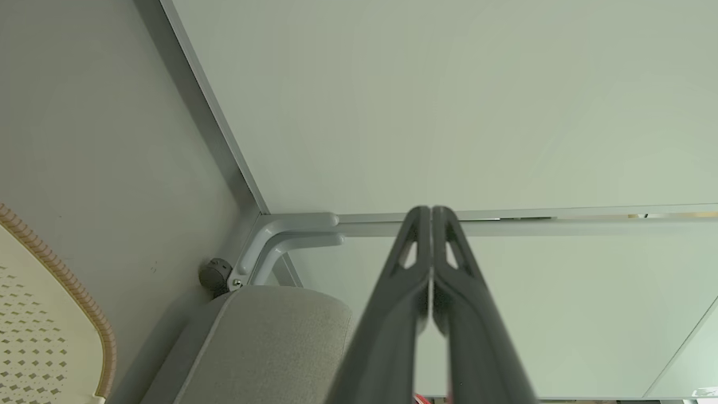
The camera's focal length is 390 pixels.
Let me know whether the point at x=630, y=88 is farther from the camera than 90 centimetres.
Answer: no
Which one is deeper in the image, the point at x=503, y=220 or the point at x=480, y=127?
Answer: point at x=503, y=220
Which of the two, the point at x=496, y=17 or the point at x=325, y=56, is further from the camera?
Answer: point at x=325, y=56
What is the depth value of the point at x=333, y=317? (Unit: cm) Number only.
Answer: 69.2
Give the depth of the point at x=579, y=127 relative to the camera. (Unit: cm) Number only.
Answer: 66.6
Distance between the point at x=496, y=17 and the point at x=480, y=127 please
(Unit: cm) Number only.
Answer: 20.1
In three-dimensional space, how far apart are the point at x=630, y=88 and the point at x=503, y=220? (Unit: cm) Number only.
Answer: 38.4
